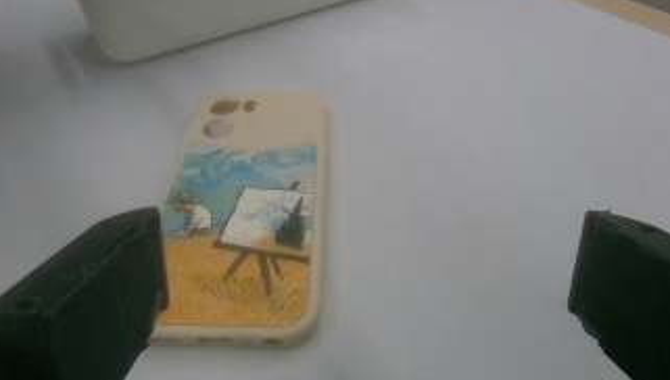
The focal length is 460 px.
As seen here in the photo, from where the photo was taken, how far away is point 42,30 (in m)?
0.371

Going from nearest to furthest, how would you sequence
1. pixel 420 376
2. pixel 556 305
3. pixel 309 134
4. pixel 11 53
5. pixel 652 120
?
pixel 420 376
pixel 556 305
pixel 309 134
pixel 652 120
pixel 11 53

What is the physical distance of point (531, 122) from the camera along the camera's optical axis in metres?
0.287

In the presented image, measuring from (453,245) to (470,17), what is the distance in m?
0.247

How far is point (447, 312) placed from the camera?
0.639 ft

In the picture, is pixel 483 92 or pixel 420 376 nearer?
pixel 420 376

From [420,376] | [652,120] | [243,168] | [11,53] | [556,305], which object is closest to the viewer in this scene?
[420,376]

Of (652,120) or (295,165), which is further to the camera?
(652,120)

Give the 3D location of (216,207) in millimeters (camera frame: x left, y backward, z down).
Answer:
(57, -216, 9)

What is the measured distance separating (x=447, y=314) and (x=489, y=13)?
0.976ft

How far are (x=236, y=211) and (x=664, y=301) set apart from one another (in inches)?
6.83

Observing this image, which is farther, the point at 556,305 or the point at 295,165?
the point at 295,165

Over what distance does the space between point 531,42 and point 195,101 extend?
26.0 centimetres

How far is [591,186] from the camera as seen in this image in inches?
9.73

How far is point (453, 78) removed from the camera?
322 mm

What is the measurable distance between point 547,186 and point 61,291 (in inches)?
9.50

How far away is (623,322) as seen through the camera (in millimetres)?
81

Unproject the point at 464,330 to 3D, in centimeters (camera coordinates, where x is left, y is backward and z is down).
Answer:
(-5.4, -18.9, 5.9)

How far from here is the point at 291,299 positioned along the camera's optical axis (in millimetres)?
183

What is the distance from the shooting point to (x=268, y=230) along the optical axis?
0.207 meters

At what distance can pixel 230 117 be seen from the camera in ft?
0.891

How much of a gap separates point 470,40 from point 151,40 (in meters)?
0.242

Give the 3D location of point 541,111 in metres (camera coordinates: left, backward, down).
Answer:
(-0.133, -0.295, -0.050)
